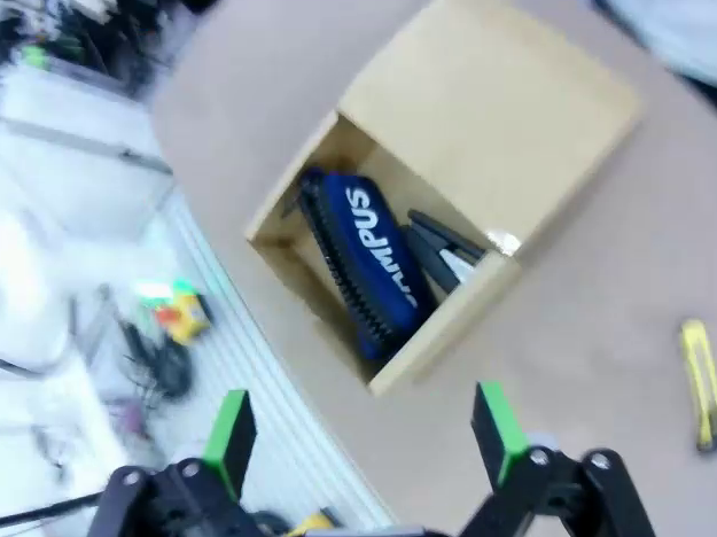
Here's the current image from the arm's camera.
**the depth at the box at pixel (438,325)?
A: 35.6 cm
B: 21.7 cm**
A

**Do you think the black stapler at pixel (445,253) or the point at (247,358) is closer to the camera?
A: the black stapler at pixel (445,253)
B: the point at (247,358)**
A

**quick q: the pouch at pixel (368,264) under 30 cm from the cam?
A: Yes
B: No**
B

**Find the depth of the point at (511,460).
A: 34.8 cm
B: 66.1 cm
C: 18.3 cm
D: 9.7 cm**
D

**In this picture, how far from the camera is the point at (356,520)?
A: 234.3 cm
B: 62.7 cm
C: 32.5 cm
D: 121.2 cm**
B

**what is distance of the point at (211,41) to the camera
A: 108.6 cm
B: 65.7 cm**
B

